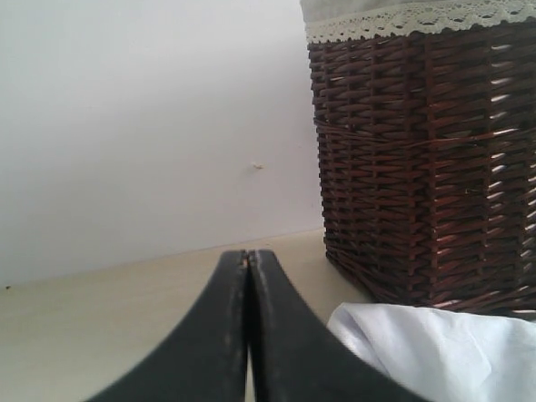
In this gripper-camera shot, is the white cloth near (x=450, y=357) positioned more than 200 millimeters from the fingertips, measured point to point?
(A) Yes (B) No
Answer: A
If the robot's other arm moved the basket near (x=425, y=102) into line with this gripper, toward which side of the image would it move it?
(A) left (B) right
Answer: A
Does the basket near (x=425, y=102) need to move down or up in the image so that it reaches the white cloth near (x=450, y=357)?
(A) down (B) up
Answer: A
